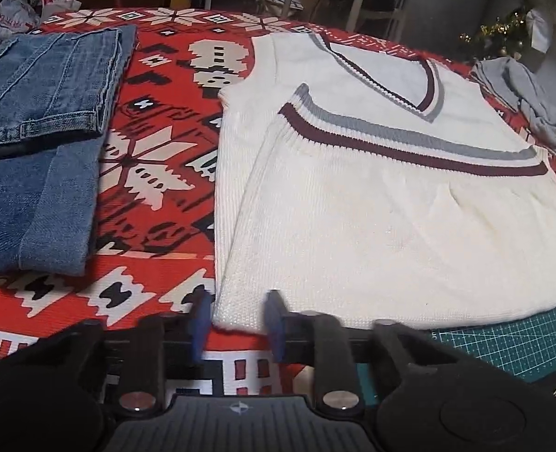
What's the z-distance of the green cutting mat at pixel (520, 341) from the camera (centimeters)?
approx. 18.6 centimeters

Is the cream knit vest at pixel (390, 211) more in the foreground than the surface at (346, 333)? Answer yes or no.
no

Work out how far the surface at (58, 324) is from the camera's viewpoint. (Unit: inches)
approx. 5.5 inches

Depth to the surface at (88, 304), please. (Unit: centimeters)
approx. 15.1 centimeters

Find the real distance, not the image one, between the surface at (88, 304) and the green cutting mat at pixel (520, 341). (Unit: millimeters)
approx. 269 millimeters

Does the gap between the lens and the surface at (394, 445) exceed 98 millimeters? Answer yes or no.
no

